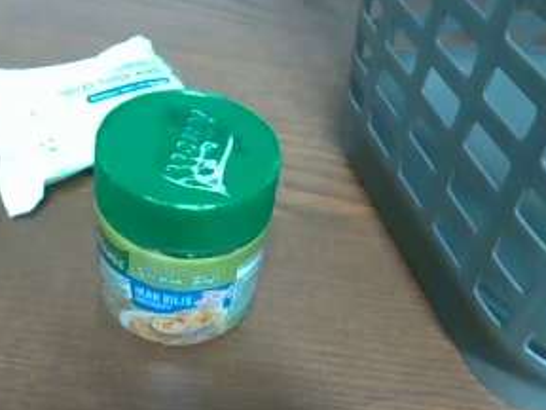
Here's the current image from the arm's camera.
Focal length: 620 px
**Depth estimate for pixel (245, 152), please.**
Around 220 millimetres.

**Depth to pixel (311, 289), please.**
It's 287 millimetres away.

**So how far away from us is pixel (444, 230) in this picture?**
271 millimetres or so.

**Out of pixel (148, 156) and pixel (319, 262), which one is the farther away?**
Pixel (319, 262).

